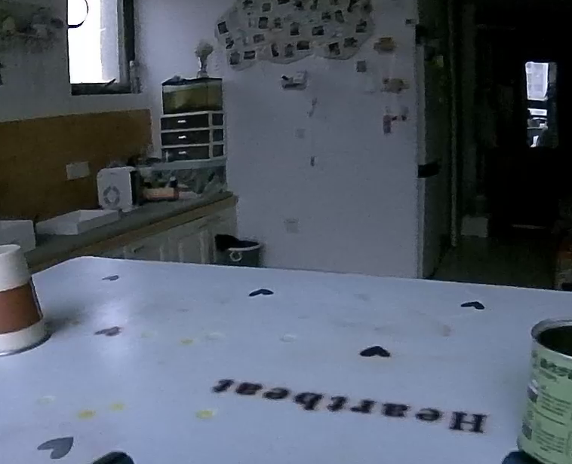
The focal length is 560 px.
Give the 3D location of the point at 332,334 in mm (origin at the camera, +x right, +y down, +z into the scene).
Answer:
(44, 98, 527)

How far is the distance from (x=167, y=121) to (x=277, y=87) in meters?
0.64

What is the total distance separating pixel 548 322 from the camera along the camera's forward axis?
0.32 m

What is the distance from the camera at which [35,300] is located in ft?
1.77

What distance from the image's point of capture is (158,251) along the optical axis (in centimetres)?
258.6

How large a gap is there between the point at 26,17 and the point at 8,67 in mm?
290

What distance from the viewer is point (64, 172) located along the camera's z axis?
271.7cm

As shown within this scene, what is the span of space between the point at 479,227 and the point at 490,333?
388.1cm

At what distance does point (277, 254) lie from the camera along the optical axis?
10.498 ft

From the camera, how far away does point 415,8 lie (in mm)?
2647

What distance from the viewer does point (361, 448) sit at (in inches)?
13.26

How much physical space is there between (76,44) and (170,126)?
73.3cm

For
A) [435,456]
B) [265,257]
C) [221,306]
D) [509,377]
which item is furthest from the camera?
[265,257]

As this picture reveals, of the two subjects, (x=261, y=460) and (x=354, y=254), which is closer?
(x=261, y=460)

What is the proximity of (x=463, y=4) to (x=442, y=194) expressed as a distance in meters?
1.69

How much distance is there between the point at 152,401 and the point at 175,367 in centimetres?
6.2

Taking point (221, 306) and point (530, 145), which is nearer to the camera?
point (221, 306)

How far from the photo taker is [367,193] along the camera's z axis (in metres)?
2.94

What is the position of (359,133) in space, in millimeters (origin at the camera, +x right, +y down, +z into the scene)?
(376, -518, 2885)

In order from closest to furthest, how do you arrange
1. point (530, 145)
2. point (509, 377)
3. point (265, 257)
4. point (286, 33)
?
point (509, 377) < point (286, 33) < point (265, 257) < point (530, 145)

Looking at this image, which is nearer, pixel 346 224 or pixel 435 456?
pixel 435 456

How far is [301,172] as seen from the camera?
10.012ft

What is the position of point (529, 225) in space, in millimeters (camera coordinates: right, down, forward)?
(1973, -96, 4286)
